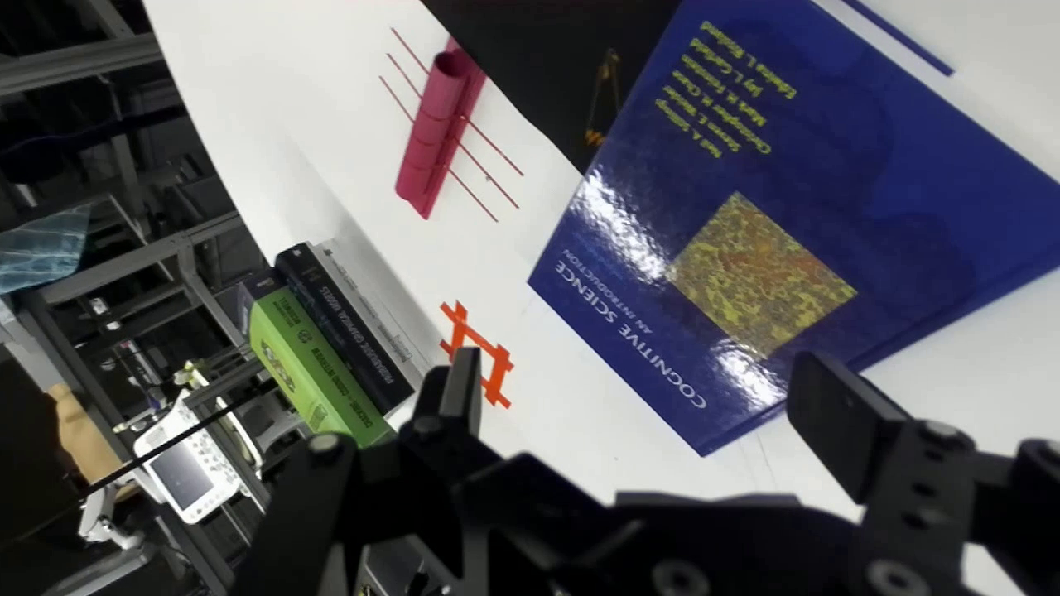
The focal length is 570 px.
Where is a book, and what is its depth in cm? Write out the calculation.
Location: (804, 213)
Opposite edges: (615, 123), (911, 342)
Size in pixels = √((911 - 615)² + (342 - 123)²) = 368 px
Actual size ≈ 18.2 cm
Depth = focal length × actual size / size in pixels = 570 × 18.2 / 368 = 28.2 cm
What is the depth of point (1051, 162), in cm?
22.2
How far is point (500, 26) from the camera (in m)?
0.38
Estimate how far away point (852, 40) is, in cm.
22.3
